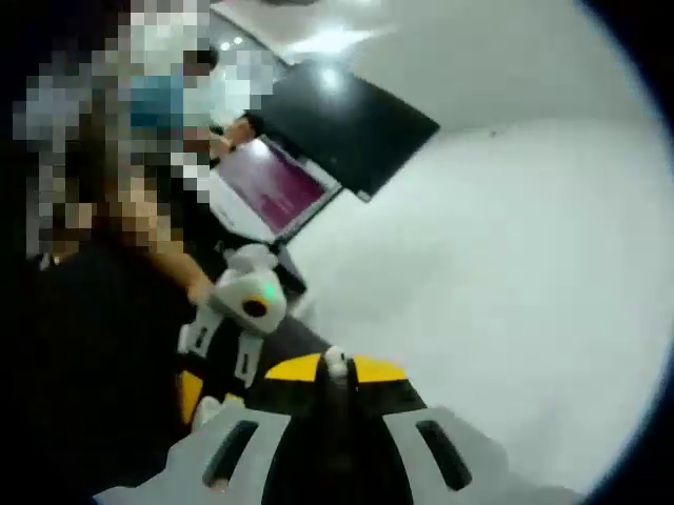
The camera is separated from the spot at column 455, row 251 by 74.3 centimeters.
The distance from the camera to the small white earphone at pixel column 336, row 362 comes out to 11.1 centimeters.
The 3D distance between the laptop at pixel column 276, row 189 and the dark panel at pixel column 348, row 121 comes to 31.1 centimeters.
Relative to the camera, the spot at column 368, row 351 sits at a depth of 71.1 centimeters.
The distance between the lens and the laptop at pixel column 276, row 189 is 65.1 centimeters.
